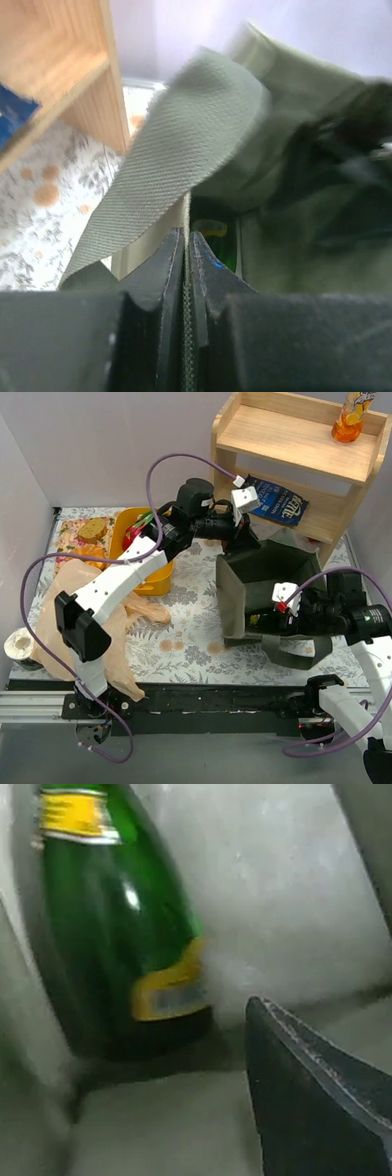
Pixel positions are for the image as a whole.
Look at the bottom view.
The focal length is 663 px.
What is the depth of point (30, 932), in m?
0.316
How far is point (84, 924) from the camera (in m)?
0.290
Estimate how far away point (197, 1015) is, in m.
0.294
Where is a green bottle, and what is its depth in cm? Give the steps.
Pixel: (108, 904)
Edge pixels: (41, 869), (158, 844)
Apparent span = √((158 − 41)² + (869 − 844)²) = 120 px
Real span ≈ 5.4 cm
Distance from the camera = focal length × real span ÷ apparent span = 663 × 5.4 ÷ 120 = 29.8 cm
